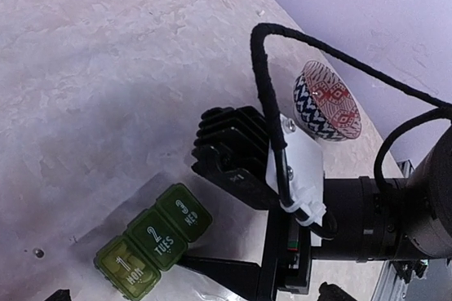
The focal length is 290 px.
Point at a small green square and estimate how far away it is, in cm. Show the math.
Location: (178, 205)
Endpoints: (165, 191), (204, 232)
Span in pixels = √((204 − 165)² + (232 − 191)²) = 57 px
True span ≈ 4.2 cm
Depth = focal length × true span ÷ span in pixels = 290 × 4.2 ÷ 57 = 21.4 cm
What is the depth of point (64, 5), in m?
0.264
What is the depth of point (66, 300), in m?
0.089
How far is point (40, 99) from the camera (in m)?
0.214
